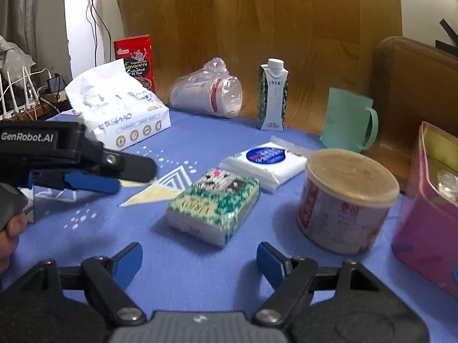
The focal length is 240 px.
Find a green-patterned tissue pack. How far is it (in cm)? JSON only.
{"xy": [213, 204], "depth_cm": 18.0}
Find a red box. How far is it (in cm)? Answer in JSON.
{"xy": [135, 61], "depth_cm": 48.1}
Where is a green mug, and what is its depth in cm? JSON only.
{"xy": [349, 123], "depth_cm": 30.0}
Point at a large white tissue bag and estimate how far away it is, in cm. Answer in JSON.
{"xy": [117, 111], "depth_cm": 31.3}
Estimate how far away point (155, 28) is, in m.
0.540
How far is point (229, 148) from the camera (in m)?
0.324
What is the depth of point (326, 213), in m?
0.150
